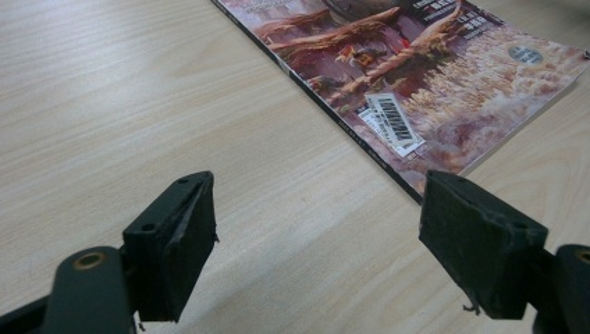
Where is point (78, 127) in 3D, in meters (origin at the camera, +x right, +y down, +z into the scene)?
(-0.114, -0.021, 0.159)

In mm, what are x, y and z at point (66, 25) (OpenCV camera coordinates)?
(-154, -95, 202)

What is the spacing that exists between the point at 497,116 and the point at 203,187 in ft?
0.612

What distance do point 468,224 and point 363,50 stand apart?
0.168 metres

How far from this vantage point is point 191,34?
212mm

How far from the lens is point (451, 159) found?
0.165 meters

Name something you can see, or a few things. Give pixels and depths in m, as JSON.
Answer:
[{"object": "barcode sticker", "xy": [394, 124], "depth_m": 0.175}]

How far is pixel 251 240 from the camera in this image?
0.442ft

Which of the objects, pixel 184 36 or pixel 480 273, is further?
pixel 184 36

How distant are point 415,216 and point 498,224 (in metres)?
0.087

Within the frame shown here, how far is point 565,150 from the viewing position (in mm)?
186

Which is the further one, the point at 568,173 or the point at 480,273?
the point at 568,173

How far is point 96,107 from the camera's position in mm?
167

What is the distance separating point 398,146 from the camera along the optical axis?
0.166 meters

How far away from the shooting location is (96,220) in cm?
13.2

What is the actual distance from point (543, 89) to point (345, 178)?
6.37 inches

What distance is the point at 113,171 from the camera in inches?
5.75

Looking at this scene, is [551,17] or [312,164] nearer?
[312,164]
